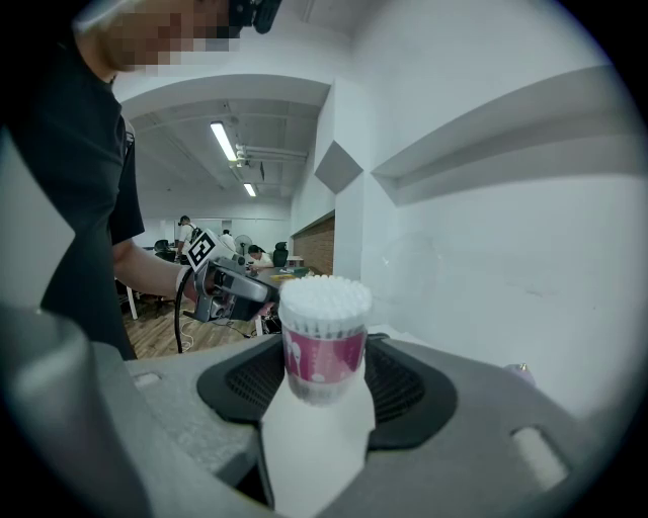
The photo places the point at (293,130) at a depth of 222cm.
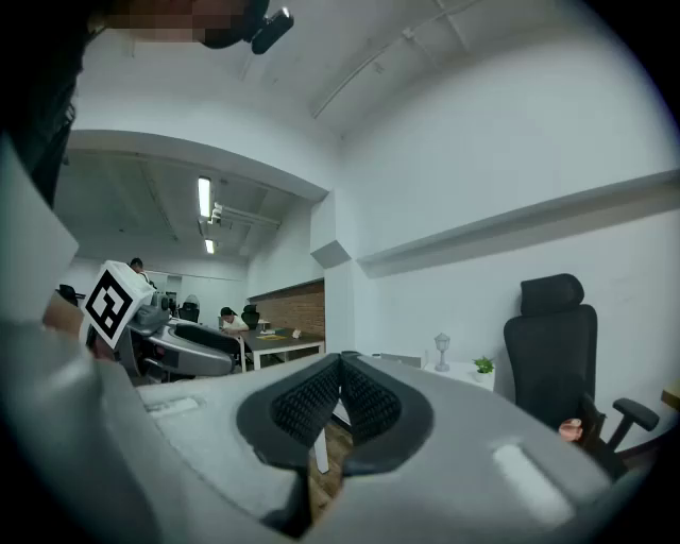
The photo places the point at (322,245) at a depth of 138cm.
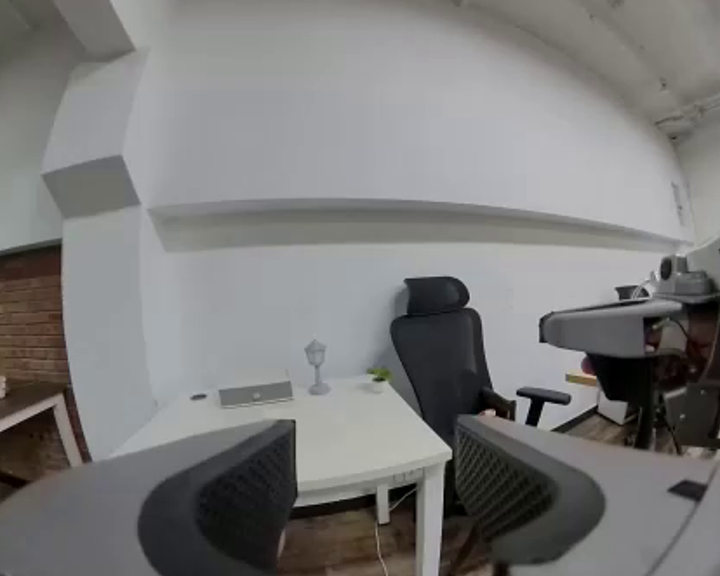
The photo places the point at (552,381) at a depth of 141cm.
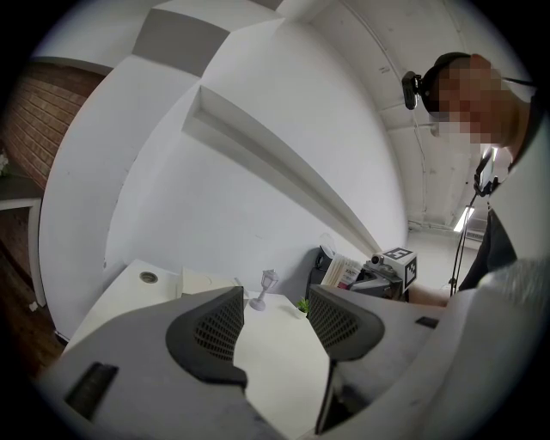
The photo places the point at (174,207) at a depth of 49cm.
